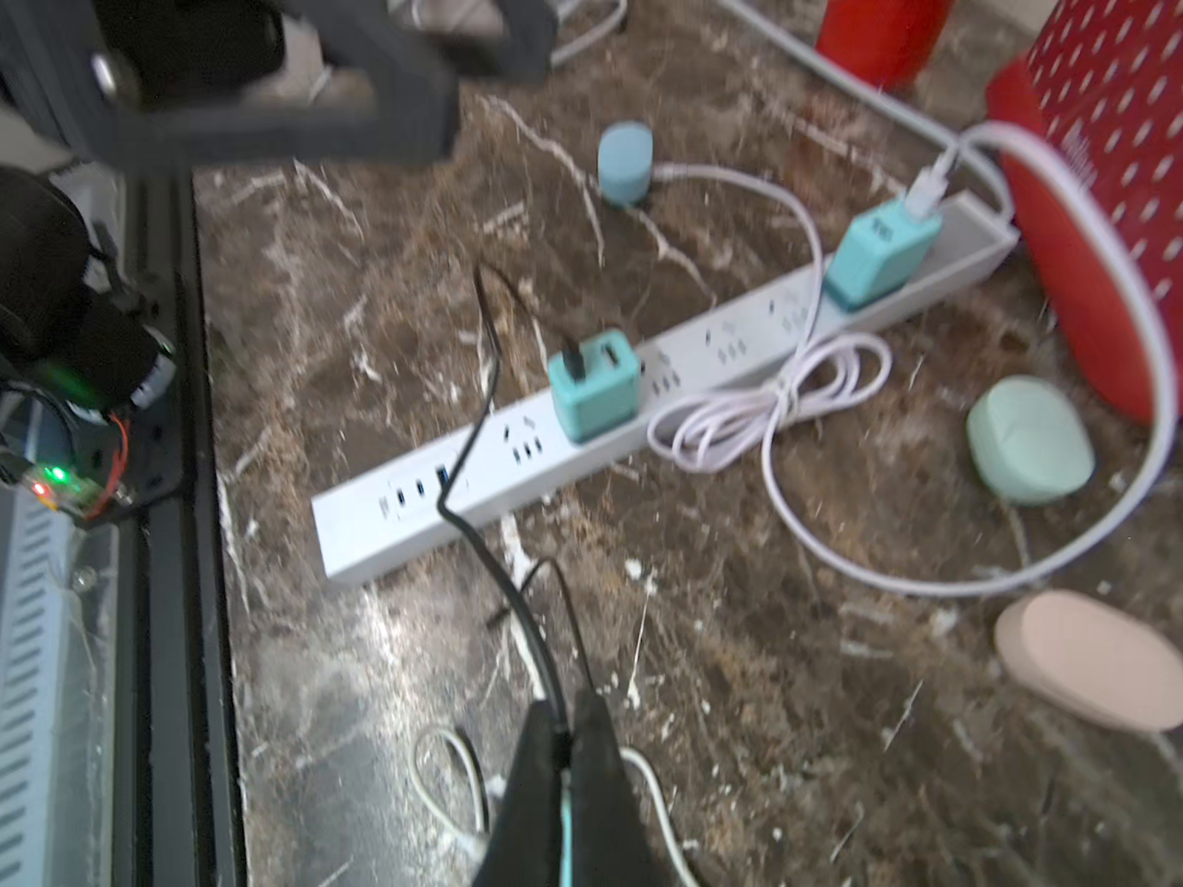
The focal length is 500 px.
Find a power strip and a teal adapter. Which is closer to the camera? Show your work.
Power strip: at (378, 519), depth ≈ 26.0 cm
Teal adapter: at (594, 401), depth ≈ 23.1 cm
Depths: 23.1 < 26.0
Answer: teal adapter
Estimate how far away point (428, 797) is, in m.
0.224
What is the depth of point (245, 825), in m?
0.236
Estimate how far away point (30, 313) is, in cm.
25.5
